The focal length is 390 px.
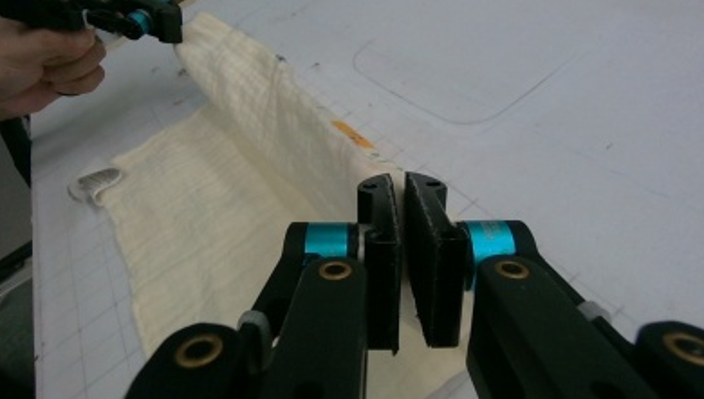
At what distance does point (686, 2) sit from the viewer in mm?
246

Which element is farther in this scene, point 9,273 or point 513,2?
point 9,273

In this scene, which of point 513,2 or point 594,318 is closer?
point 594,318

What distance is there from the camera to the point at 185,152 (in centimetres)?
30.7

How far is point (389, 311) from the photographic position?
0.08m

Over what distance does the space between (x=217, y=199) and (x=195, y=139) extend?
3.09 inches

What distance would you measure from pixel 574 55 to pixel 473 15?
91 millimetres

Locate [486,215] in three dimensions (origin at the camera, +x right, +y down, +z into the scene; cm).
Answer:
(6.7, 0.8, 19.6)

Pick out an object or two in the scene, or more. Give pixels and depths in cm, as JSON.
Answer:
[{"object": "cloth", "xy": [244, 85], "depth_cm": 23.8}]

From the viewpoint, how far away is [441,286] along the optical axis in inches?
3.13

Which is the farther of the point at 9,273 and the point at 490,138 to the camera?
the point at 9,273

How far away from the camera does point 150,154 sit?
12.60 inches

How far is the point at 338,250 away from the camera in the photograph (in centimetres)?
8.4

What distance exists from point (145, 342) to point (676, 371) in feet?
0.74

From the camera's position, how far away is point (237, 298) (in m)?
0.21

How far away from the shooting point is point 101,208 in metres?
0.30

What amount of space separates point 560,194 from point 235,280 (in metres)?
0.17

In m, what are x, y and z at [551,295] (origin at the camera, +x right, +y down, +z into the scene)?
(0.032, 0.016, 0.063)
